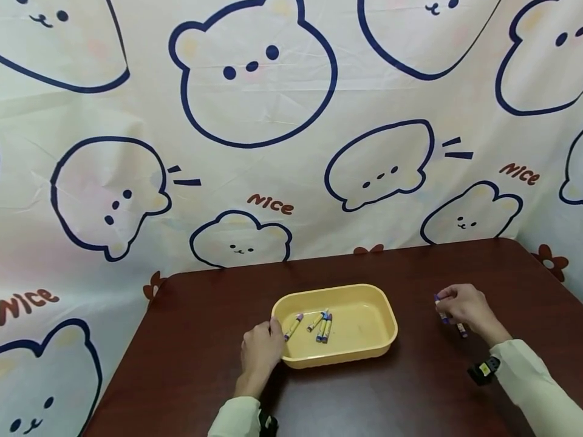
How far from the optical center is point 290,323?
2.074 feet

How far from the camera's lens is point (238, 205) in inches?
26.78

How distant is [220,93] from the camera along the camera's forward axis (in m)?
0.528

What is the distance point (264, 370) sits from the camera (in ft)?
1.566

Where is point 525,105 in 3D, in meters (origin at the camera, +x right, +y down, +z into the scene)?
(0.478, -0.258, 0.545)

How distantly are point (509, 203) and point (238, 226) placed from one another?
0.696 meters

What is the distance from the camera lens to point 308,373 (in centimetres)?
55.0

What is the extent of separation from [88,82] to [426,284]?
2.703ft

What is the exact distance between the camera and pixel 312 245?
2.599ft

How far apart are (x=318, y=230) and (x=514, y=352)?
1.580 feet

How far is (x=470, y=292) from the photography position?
0.485m

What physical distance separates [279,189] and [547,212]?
696 mm

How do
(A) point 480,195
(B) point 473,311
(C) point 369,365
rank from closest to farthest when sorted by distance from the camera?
(B) point 473,311
(C) point 369,365
(A) point 480,195

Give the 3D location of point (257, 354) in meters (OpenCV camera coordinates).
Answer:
(-0.056, 0.257, 0.502)

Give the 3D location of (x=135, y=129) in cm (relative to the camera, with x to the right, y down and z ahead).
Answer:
(-29.9, -19.1, 59.9)

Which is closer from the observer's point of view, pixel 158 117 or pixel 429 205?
pixel 158 117

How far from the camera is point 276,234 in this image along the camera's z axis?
2.423 feet

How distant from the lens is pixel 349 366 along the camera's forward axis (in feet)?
1.766

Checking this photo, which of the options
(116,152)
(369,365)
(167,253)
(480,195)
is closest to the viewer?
(369,365)

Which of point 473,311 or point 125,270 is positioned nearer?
point 473,311

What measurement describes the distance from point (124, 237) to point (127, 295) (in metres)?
0.139

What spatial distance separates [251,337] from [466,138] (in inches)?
25.28

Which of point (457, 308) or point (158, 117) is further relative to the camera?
point (158, 117)
